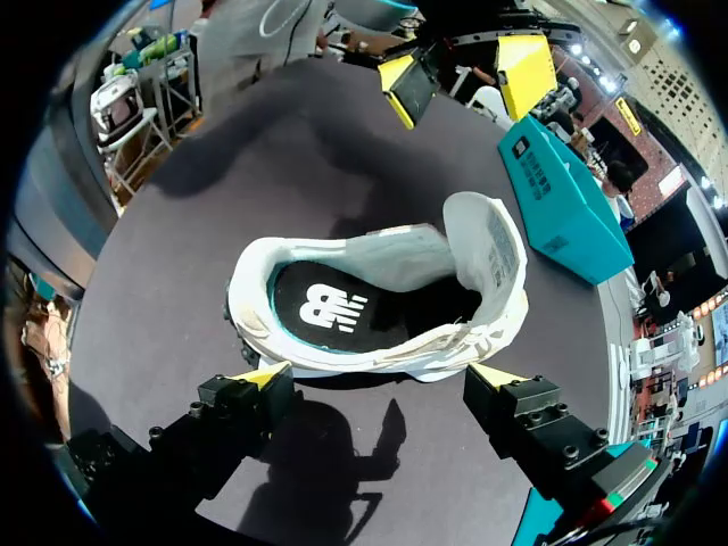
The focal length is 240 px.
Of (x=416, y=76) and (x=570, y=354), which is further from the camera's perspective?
(x=570, y=354)

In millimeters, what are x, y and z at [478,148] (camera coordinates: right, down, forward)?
(237, -317, 482)

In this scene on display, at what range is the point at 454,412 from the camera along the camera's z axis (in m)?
0.22

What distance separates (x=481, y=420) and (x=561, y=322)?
0.37m

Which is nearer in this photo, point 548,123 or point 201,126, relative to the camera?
point 201,126

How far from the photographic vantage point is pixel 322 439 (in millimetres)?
172

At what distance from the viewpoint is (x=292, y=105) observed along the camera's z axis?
350mm

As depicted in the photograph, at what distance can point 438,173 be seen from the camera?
37.1 cm

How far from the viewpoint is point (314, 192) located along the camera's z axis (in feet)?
0.90

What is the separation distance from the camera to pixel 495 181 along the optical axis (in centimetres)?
43.3

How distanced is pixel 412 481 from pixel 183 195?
0.42m

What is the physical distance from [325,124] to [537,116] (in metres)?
4.61

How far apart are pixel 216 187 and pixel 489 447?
0.46m

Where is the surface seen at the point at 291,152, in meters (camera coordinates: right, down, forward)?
(-0.127, -0.182, 0.293)

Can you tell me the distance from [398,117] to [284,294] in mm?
469

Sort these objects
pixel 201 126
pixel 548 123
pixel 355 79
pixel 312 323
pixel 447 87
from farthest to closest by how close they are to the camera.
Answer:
pixel 548 123, pixel 447 87, pixel 355 79, pixel 201 126, pixel 312 323

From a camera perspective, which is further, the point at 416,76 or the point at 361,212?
the point at 361,212

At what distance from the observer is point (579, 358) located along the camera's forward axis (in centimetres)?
31.4

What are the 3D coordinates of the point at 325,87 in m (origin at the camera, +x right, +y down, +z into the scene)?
(-0.128, -0.453, 0.418)

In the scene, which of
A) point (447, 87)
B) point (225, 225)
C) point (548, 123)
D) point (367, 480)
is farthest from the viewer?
point (548, 123)

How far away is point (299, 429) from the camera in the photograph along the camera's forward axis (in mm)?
170

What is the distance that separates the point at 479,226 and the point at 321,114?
1.302 ft

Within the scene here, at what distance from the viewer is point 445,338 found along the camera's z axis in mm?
124
